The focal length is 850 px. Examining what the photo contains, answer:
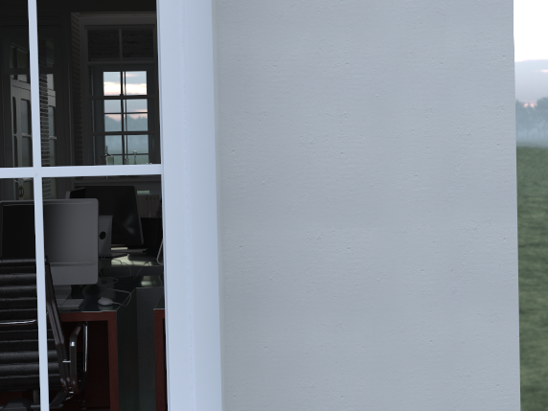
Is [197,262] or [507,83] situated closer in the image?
[197,262]

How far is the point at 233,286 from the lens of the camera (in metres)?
2.00

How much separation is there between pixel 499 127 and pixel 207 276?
769 millimetres

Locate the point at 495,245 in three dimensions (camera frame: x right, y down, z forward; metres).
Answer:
(0.53, 0.10, 2.01)

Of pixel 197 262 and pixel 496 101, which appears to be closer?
pixel 197 262

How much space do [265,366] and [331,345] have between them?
0.53 ft

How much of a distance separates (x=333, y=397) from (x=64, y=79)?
589cm

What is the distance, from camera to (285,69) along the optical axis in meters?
1.97

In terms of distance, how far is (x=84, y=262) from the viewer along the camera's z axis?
4181 mm

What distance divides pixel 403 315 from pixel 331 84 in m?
0.57

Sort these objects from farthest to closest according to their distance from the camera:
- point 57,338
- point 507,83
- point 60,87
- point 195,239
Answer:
point 60,87, point 57,338, point 507,83, point 195,239

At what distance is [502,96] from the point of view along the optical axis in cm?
198

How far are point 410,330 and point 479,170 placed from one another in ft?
1.36

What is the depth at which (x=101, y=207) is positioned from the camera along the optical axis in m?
5.86

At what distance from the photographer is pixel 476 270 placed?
6.59ft

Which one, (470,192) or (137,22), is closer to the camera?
(470,192)

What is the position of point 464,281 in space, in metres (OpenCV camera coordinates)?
(0.45, 0.18, 2.01)

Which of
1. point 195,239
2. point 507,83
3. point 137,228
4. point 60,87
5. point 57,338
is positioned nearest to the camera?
point 195,239

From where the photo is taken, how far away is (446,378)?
2025 mm

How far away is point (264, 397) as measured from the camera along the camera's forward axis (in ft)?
6.62

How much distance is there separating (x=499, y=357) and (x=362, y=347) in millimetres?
331

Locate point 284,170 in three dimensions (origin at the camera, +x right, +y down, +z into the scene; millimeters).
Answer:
(24, -83, 1982)

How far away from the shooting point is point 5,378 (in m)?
3.69
